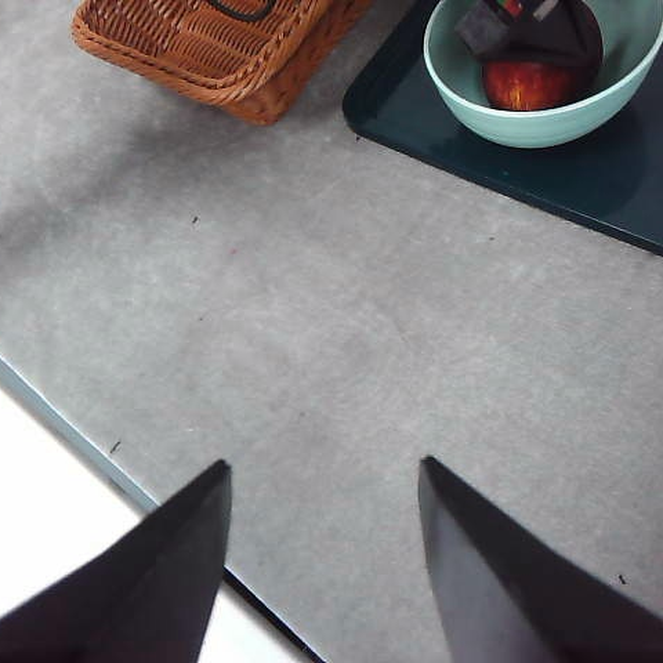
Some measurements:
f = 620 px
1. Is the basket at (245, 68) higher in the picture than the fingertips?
Yes.
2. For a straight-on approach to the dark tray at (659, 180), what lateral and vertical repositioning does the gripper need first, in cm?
Approximately 17.6 centimetres right and 2.7 centimetres up.
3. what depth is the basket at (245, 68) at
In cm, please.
It's about 37.2 centimetres away.
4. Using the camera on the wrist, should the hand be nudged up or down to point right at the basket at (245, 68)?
I'd say up.
